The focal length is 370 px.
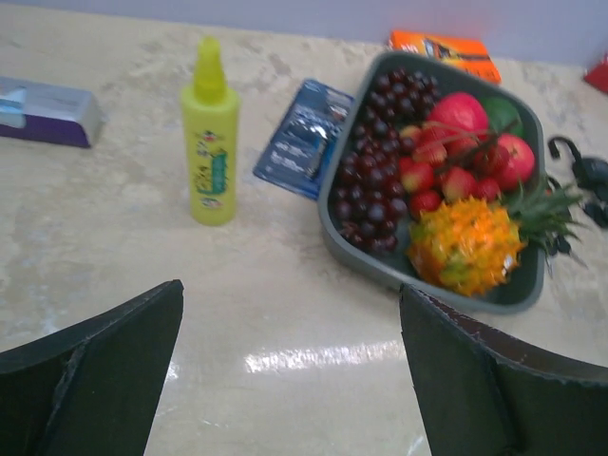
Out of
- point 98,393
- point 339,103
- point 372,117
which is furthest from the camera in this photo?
point 339,103

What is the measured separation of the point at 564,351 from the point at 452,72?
0.391 meters

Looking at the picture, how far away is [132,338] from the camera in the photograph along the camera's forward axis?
0.105 meters

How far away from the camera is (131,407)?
0.344ft

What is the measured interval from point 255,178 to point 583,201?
48.5 cm

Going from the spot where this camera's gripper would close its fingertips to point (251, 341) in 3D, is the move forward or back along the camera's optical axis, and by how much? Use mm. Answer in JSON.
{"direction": "forward", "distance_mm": 209}

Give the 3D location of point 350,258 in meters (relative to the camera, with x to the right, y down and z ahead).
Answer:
(0.040, 0.028, 0.370)

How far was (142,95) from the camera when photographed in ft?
1.537

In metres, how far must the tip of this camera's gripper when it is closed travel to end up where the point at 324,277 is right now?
0.258

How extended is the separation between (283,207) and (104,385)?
35.0 centimetres

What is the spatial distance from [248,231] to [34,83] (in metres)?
0.278

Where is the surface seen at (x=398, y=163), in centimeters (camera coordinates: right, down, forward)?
(10.8, -8.2, 45.0)

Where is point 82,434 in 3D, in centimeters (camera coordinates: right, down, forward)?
(-5.1, 4.6, 8.3)

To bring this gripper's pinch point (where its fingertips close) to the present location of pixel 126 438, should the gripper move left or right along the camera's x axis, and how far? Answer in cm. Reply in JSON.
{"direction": "left", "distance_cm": 4.3}

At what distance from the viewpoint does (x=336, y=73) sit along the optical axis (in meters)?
0.565

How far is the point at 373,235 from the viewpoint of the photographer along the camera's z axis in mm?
394

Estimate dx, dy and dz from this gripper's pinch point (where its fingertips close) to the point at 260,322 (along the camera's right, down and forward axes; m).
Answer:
(-0.041, 0.066, 0.219)

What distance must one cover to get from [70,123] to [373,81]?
0.366 m

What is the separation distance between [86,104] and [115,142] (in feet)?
0.159

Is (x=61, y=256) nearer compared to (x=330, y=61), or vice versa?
(x=61, y=256)

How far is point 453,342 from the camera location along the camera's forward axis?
93mm

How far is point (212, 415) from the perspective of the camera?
322mm

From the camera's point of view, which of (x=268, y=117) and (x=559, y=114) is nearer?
(x=268, y=117)

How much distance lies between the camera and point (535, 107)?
0.631m

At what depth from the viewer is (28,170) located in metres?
0.390

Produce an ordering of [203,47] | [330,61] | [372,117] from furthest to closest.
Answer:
[330,61], [372,117], [203,47]

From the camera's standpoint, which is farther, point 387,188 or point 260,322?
point 387,188
